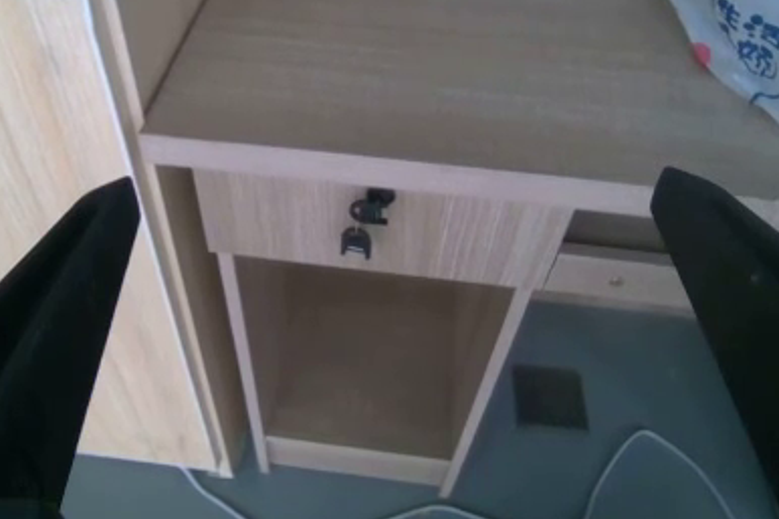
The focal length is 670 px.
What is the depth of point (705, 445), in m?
0.95
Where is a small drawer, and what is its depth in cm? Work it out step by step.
Pixel: (455, 239)
Endpoints: (202, 212), (554, 248)
Apparent span = sqrt((554 - 202)**2 + (248 - 212)**2) = 354 px
Physical span ~ 26.3 cm
Depth = focal length * physical span / apparent span = 670 * 26.3 / 354 = 49.8 cm
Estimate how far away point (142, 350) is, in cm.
65.0
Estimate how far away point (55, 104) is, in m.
0.43
